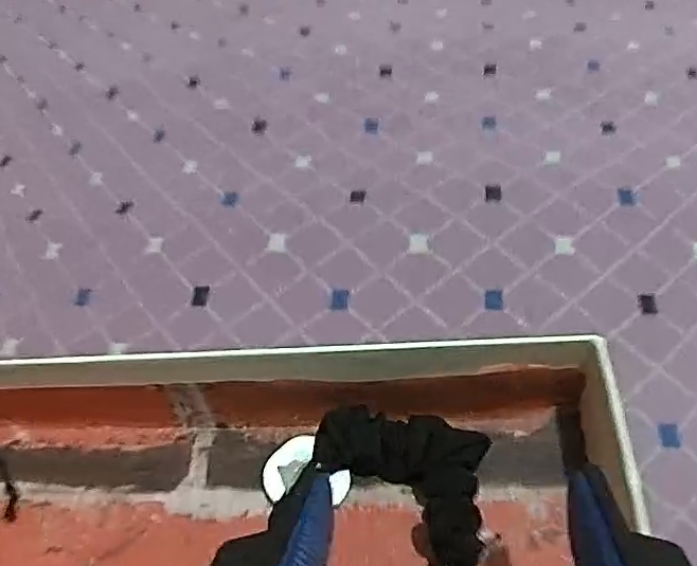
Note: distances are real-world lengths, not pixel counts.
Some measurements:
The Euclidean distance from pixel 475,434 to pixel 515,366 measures 0.021 metres.
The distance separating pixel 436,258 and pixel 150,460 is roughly 0.121 metres.
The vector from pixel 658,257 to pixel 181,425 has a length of 0.176 metres.
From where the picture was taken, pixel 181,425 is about 0.201 metres away.
